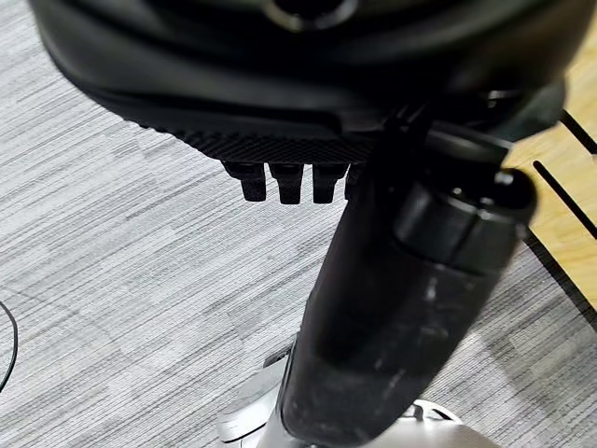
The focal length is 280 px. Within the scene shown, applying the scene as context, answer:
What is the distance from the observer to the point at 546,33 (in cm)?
4.2

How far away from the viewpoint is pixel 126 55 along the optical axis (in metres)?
0.043

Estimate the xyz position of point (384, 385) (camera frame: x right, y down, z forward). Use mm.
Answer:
(17, 36, 68)

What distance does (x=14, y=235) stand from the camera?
0.695m

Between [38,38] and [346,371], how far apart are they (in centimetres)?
133.9

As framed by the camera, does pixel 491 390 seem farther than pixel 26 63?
No

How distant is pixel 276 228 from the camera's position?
26.95 inches

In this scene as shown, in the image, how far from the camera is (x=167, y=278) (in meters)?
0.658

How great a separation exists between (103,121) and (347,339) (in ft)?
3.195

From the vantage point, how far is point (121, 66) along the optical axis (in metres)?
0.044

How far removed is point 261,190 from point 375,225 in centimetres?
11.6

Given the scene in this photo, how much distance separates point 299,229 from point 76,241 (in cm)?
54.1

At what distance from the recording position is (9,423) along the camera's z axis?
0.584 meters

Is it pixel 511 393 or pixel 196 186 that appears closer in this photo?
pixel 511 393

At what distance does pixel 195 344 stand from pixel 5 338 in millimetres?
440

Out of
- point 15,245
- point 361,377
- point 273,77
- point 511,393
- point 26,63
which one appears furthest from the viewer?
point 26,63

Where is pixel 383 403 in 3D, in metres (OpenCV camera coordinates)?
(0.018, 0.043, 0.072)

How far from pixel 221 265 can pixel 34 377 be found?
0.463 m

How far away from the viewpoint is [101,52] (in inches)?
1.66

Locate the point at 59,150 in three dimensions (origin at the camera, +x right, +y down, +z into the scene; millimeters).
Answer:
(-674, -223, 755)

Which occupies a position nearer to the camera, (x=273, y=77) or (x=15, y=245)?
(x=273, y=77)

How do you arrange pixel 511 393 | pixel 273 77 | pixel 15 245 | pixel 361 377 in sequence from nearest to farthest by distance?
pixel 273 77 < pixel 361 377 < pixel 511 393 < pixel 15 245

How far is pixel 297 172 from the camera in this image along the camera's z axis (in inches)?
4.88
